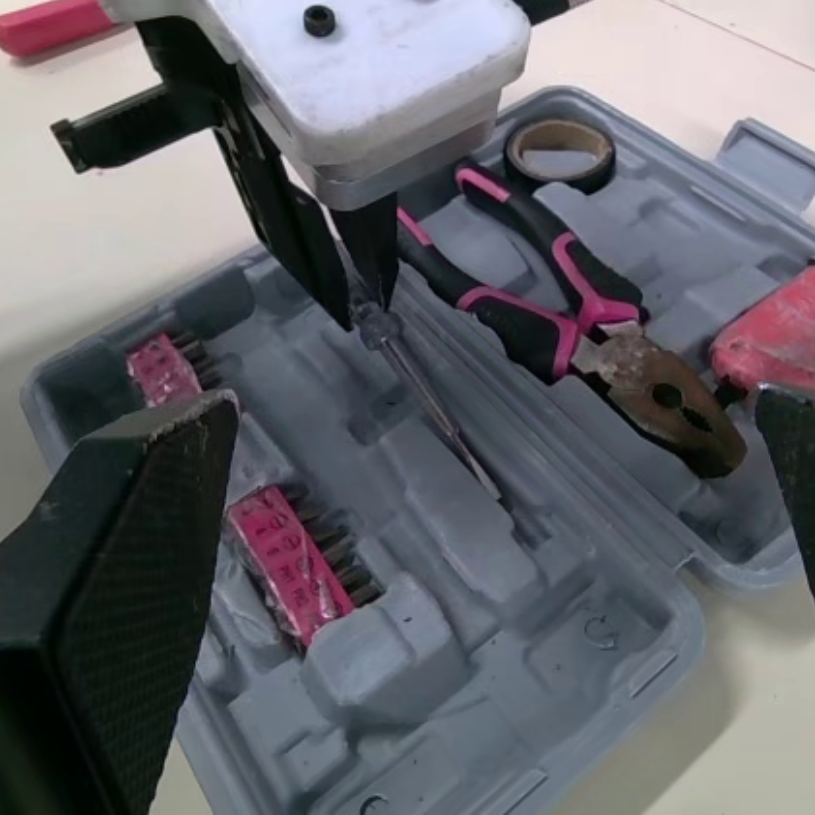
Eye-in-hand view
> To protect a centred gripper from the tape roll at (546,151), on which side should a bumper pad go, left or right?
right
> Reading the image line by line, starting at the top like a page of text, which of the pliers at (603,345) or the tape roll at (546,151) comes earlier?
the tape roll
> If this picture were projected onto a translucent screen, which side would the tool case at (533,622) be on for someone watching from behind it: right or left?
left
> If you cut the photo in half but wanted to keep the pliers at (603,345), which half would you throw away, left or right?
left
> If fog creeps into the image from the top edge, which of the pliers at (603,345) or the tape roll at (546,151) is swallowed first?
the tape roll
